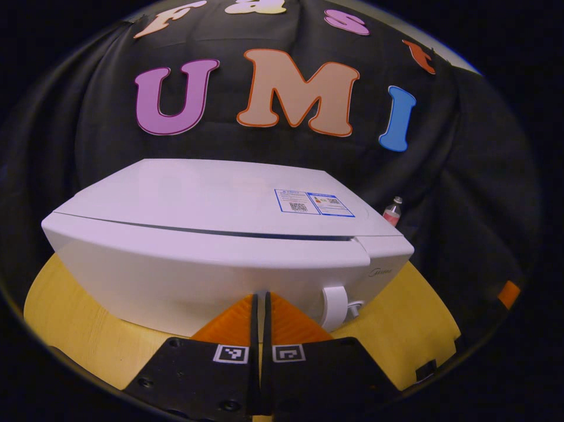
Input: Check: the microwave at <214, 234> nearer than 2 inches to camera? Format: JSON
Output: {"estimate": false}
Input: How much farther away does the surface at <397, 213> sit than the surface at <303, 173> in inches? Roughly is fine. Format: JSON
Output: {"estimate_in": 8}
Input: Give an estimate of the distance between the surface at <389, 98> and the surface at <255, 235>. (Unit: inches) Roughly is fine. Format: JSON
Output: {"estimate_in": 28}
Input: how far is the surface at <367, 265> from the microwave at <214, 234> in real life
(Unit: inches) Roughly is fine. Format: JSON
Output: {"estimate_in": 5}
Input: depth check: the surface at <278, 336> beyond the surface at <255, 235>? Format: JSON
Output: {"estimate": false}
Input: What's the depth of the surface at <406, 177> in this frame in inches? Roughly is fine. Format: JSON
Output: {"estimate_in": 24}
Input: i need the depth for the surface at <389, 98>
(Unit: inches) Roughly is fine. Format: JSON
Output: {"estimate_in": 18}
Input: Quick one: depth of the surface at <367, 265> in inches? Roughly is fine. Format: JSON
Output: {"estimate_in": 5}
